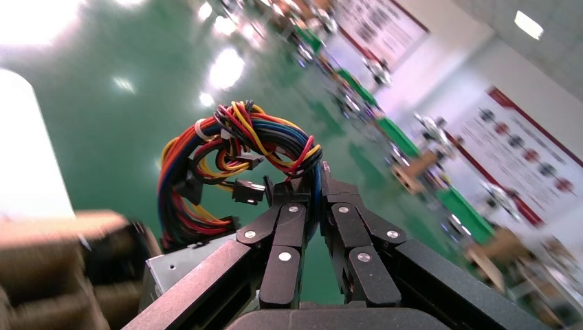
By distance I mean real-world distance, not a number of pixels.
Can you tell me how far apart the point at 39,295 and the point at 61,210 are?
1.131ft

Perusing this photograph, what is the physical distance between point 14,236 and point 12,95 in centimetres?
59.4

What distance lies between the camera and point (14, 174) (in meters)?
0.645

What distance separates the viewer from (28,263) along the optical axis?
376 mm

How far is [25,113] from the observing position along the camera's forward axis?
755 mm

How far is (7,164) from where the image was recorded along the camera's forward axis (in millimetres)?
649

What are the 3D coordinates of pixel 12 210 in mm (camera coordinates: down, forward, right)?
(84, 599, -568)

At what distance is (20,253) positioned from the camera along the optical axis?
1.226ft

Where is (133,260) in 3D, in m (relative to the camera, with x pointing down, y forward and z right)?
(0.145, 0.471, -0.254)

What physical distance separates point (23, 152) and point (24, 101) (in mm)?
179

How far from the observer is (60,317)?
14.52 inches

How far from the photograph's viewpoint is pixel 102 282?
427 mm

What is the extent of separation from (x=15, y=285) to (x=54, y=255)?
0.047m

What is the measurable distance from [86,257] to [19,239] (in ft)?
0.257

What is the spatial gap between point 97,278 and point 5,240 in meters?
0.118

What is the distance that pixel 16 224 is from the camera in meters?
0.413

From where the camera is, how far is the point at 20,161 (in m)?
0.672

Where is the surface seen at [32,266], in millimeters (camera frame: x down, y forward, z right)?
(125, 378, -332)
